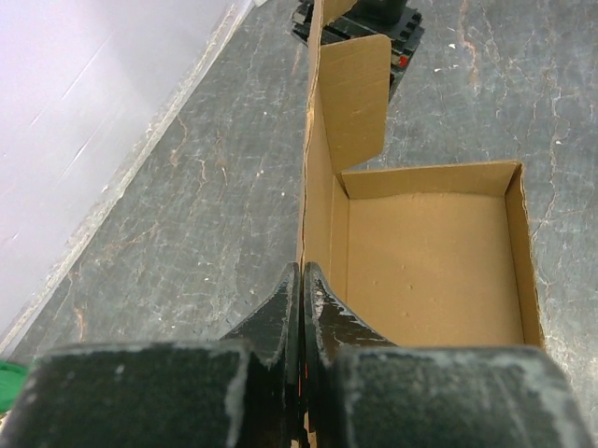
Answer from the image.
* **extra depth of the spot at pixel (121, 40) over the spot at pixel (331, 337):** 43.5 centimetres
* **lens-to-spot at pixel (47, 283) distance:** 53.7 centimetres
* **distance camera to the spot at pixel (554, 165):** 41.3 centimetres
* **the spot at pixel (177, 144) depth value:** 59.3 centimetres
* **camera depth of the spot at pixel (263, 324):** 8.7 centimetres
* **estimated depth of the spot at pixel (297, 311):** 9.8 centimetres
